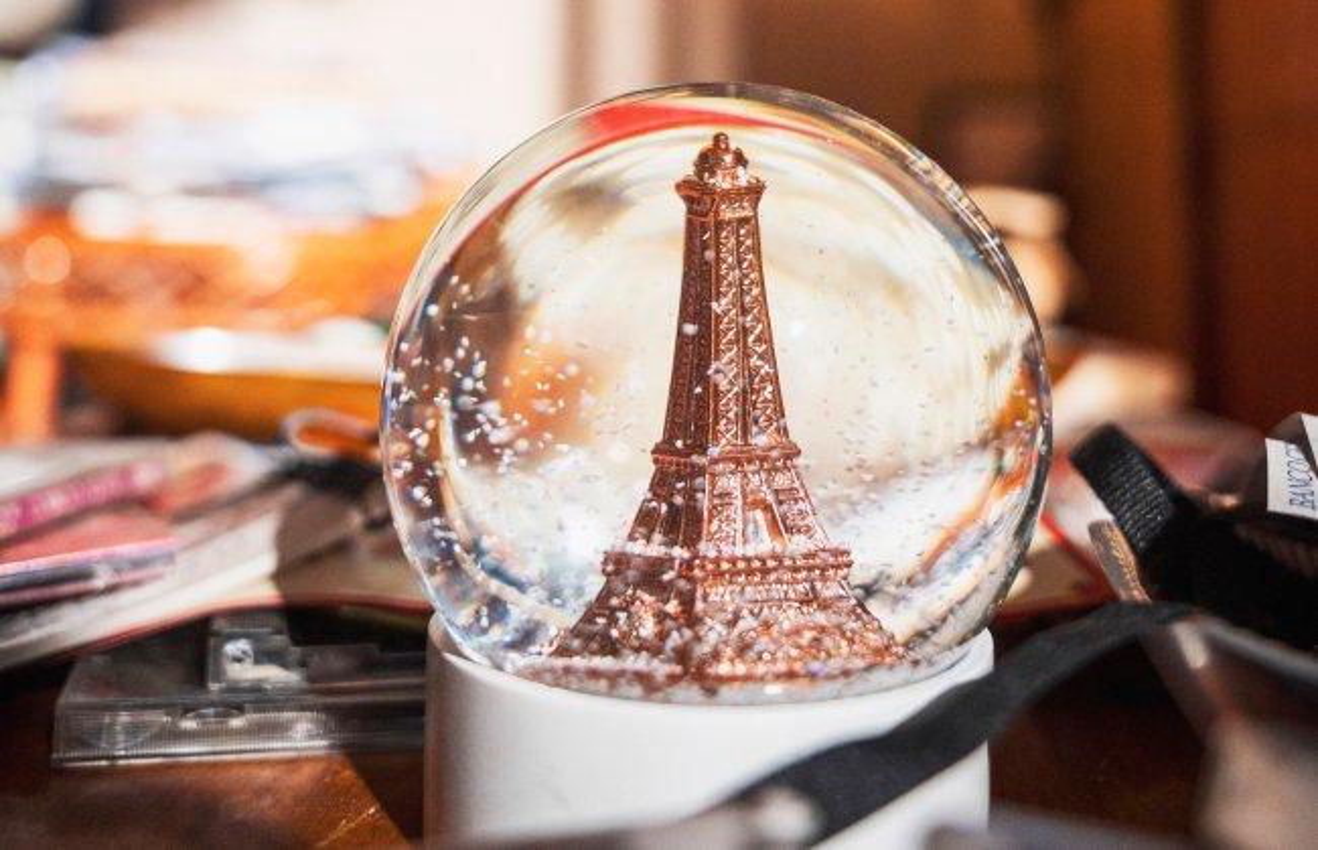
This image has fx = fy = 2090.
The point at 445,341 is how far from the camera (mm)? 243 mm.
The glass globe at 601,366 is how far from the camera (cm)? 24.8 cm.
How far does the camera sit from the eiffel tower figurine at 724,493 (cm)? 24.4 cm.
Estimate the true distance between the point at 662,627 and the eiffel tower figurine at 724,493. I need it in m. 0.022 m.
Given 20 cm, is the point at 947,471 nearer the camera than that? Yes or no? No.
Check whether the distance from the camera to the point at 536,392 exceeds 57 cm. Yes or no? No.
